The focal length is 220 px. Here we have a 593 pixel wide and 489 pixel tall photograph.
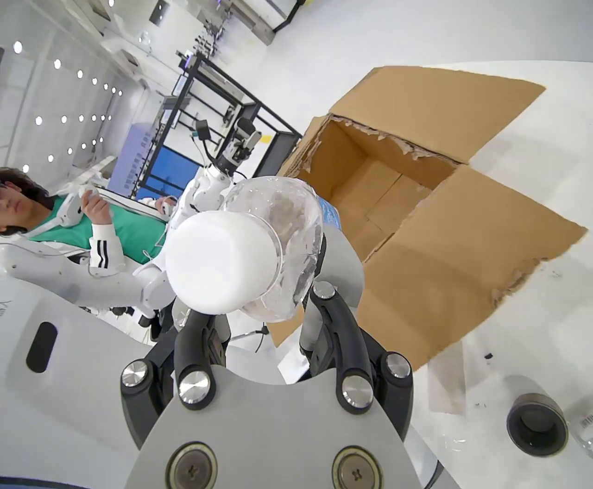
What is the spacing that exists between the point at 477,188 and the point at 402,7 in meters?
2.403

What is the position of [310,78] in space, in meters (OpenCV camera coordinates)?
(0.296, -1.785, 2.414)

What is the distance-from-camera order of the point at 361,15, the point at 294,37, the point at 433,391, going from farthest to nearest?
the point at 294,37 → the point at 361,15 → the point at 433,391

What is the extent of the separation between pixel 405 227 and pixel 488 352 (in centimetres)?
21.8

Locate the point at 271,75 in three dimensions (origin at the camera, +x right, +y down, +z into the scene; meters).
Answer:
(-0.186, -2.542, 3.380)

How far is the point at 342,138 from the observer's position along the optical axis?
0.489 meters

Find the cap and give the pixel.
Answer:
[217,258]

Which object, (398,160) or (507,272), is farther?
(398,160)

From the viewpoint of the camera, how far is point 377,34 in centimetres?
173.4

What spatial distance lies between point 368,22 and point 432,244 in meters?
2.676

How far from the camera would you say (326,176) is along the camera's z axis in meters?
0.545

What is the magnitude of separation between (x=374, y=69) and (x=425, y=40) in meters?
1.566

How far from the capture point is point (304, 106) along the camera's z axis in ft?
7.610

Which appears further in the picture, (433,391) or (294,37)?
(294,37)

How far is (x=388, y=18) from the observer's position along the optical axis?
1687 mm

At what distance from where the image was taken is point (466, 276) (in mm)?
203

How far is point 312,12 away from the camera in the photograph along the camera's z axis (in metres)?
2.992

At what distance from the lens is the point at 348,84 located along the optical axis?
1.834 metres
